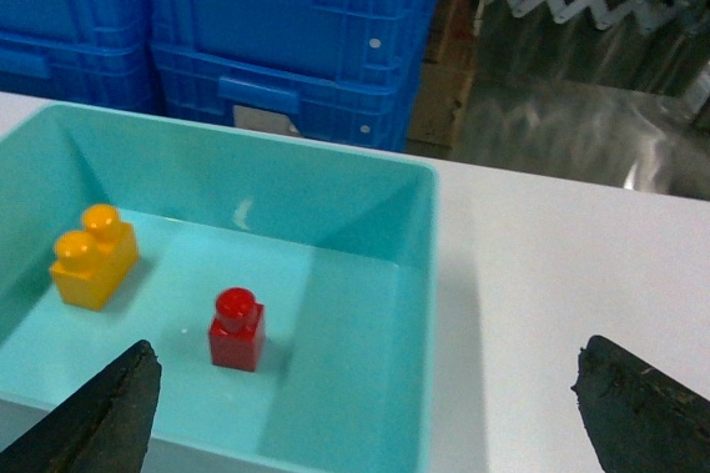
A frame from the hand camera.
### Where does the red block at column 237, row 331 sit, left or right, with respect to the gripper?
Left.

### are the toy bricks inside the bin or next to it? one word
inside

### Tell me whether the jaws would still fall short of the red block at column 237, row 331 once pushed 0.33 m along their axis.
No.

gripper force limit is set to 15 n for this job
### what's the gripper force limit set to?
15 n

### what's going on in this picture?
a light teal bin with a couple of toy bricks in it sits on a white table, with gripper fingers at the bottom edges and blue crates behind.

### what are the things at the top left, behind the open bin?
blue plastic crates

